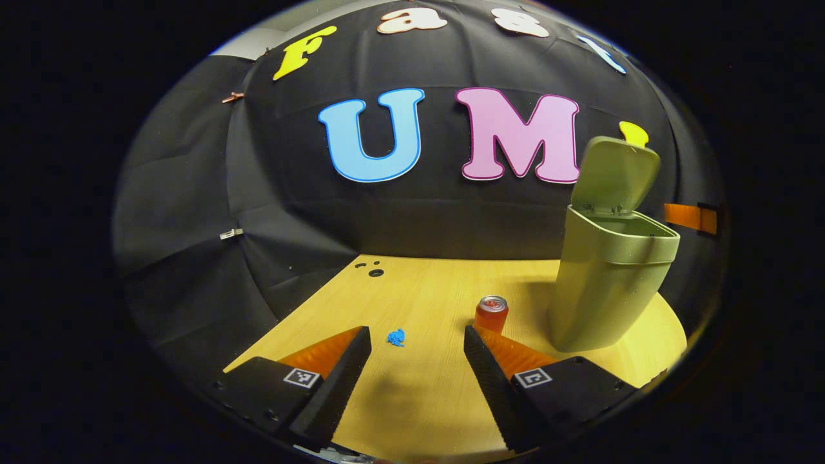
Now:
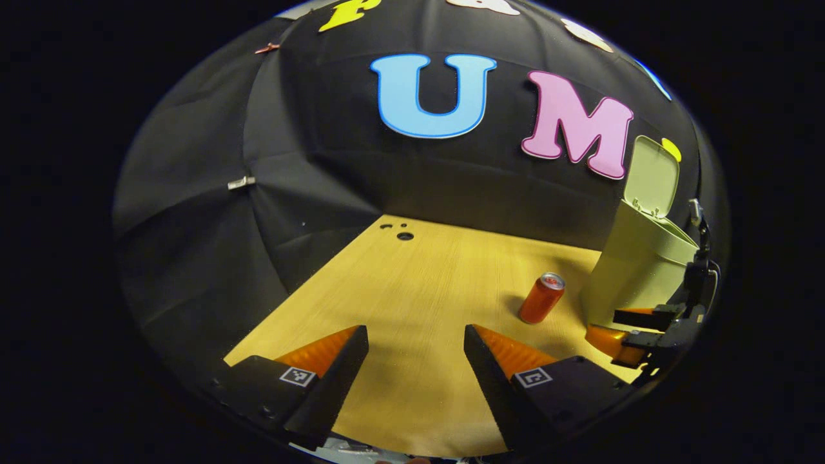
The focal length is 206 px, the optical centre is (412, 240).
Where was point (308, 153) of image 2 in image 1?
[285, 204]
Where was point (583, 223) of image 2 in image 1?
[551, 235]
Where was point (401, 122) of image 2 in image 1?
[352, 170]
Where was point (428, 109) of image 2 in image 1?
[371, 154]
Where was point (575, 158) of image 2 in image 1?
[520, 172]
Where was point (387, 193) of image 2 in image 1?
[358, 235]
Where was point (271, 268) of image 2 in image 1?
[265, 305]
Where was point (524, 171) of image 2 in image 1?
[471, 196]
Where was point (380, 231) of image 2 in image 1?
[355, 269]
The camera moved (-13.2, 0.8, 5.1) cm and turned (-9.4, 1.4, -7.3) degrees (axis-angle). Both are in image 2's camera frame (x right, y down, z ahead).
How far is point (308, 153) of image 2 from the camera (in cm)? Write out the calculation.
In image 1: (285, 204)
Lens distortion: too large to triangulate
Depth by eye ≈ 62.7 cm
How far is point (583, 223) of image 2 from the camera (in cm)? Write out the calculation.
In image 1: (551, 235)
Lens distortion: too large to triangulate
Depth by eye ≈ 51.4 cm
